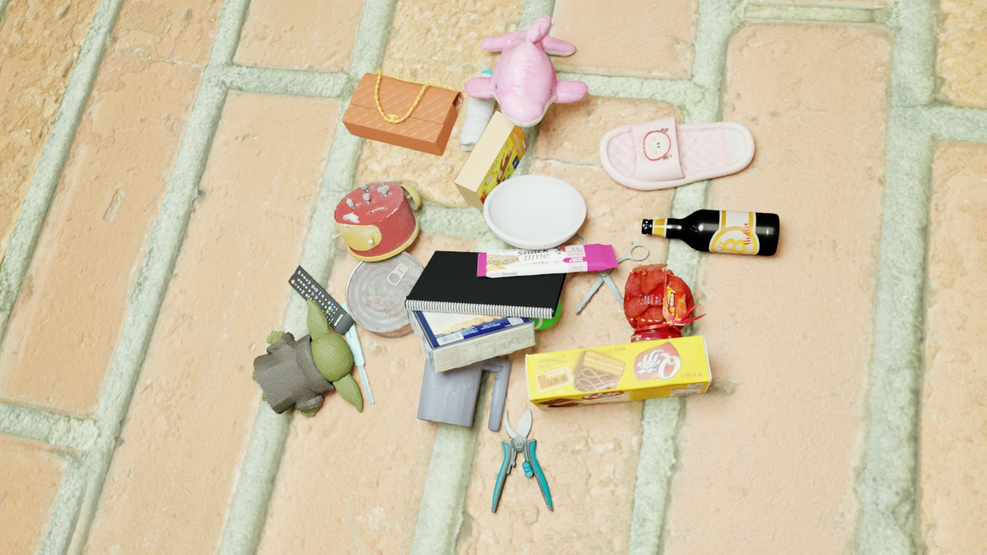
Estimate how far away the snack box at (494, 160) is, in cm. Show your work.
Endpoints: (515, 124), (468, 204)
Real size ≈ 14.1 cm
Size in the image = √((515 - 468)² + (204 - 124)²) = 93 px
Focal length ≈ 710 px
Depth = focal length · real size / size in the image = 710 · 14.1 / 93 = 107.6 cm
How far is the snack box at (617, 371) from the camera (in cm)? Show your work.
Endpoints: (527, 383), (709, 363)
Real size ≈ 24.3 cm
Size in the image = √((709 - 527)² + (383 - 363)²) = 183 px
Depth = focal length · real size / size in the image = 710 · 24.3 / 183 = 94.3 cm
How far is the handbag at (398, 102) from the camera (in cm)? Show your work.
Endpoints: (350, 99), (454, 124)
Real size ≈ 17.4 cm
Size in the image = √((454 - 350)² + (124 - 99)²) = 107 px
Depth = focal length · real size / size in the image = 710 · 17.4 / 107 = 115.5 cm
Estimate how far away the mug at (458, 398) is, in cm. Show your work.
Endpoints: (420, 394), (506, 394)
Real size ≈ 12.2 cm
Size in the image = 506 - 420 = 86 px
Depth = focal length · real size / size in the image = 710 · 12.2 / 86 = 100.7 cm
